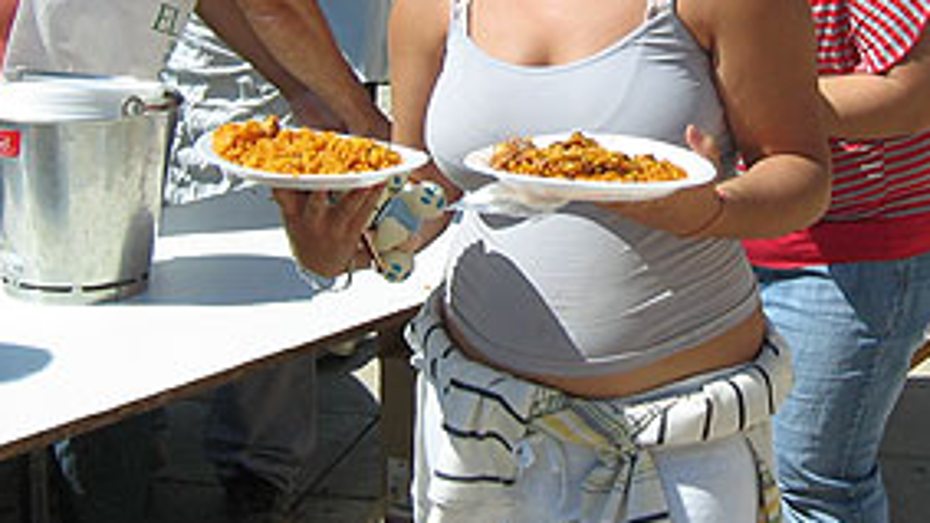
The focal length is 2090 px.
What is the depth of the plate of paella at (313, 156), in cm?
292.0
